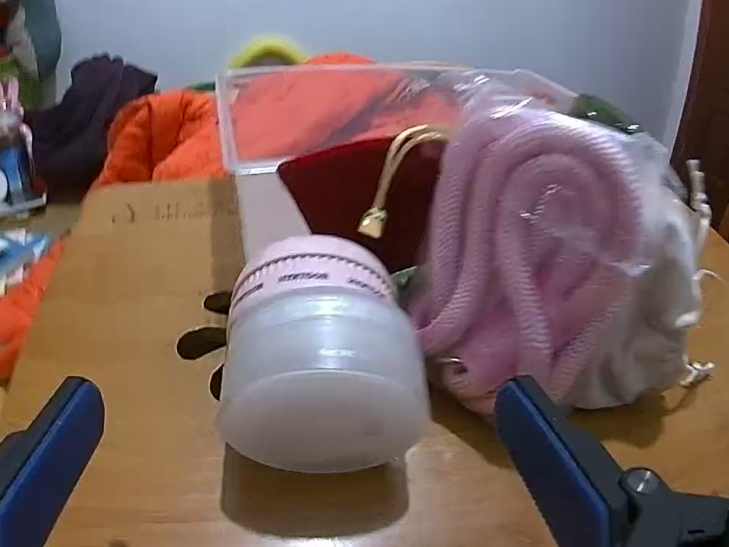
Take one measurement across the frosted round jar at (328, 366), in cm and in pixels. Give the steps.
Actual size ≈ 7.7 cm
Edge pixels: (317, 471), (343, 240)
Size in pixels = √((343 − 317)² + (471 − 240)²) = 232 px
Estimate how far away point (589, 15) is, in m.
1.67
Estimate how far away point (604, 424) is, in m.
0.16
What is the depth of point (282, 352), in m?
0.12
